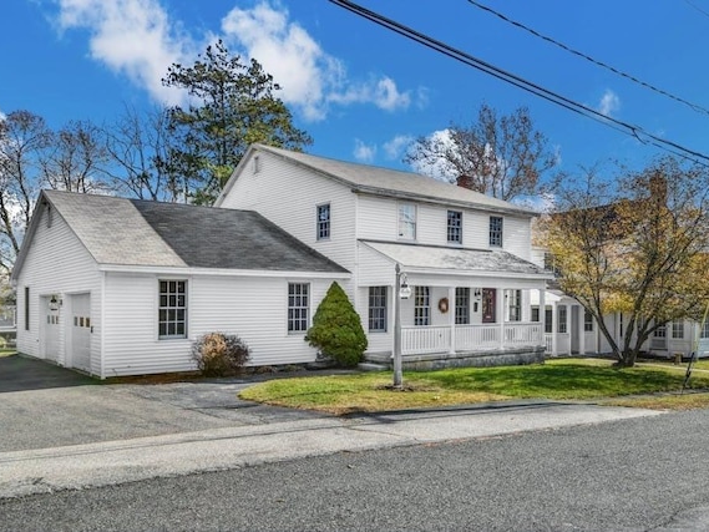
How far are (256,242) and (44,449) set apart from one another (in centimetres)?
1390

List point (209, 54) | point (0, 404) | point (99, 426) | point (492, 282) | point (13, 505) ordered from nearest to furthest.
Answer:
point (13, 505) → point (99, 426) → point (0, 404) → point (492, 282) → point (209, 54)

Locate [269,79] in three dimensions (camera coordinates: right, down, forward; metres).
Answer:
(-5.42, -11.95, 41.66)

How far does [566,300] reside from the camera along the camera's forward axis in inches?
1105

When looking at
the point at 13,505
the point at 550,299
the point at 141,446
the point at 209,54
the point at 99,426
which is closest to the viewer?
the point at 13,505

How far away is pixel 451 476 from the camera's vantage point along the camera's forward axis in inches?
284

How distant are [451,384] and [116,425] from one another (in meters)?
8.39

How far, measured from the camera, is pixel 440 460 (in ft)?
26.4

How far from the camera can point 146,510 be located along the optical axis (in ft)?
19.2

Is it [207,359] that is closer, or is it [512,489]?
[512,489]

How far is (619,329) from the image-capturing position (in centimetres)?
2922

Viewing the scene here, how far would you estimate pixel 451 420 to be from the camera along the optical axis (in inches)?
439

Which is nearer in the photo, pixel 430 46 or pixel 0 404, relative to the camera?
pixel 430 46

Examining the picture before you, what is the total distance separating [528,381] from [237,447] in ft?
33.8

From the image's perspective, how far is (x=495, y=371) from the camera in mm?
18778

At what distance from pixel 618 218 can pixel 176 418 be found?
15722 mm

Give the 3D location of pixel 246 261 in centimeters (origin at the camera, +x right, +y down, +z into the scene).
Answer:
(-329, -15, 1978)

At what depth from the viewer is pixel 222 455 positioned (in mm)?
8064

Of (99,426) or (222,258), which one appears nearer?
(99,426)

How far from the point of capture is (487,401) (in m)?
13.6

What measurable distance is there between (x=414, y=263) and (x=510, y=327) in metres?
5.06

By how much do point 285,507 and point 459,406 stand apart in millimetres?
7394

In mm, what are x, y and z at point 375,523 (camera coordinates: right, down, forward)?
(181, 2206, 5574)
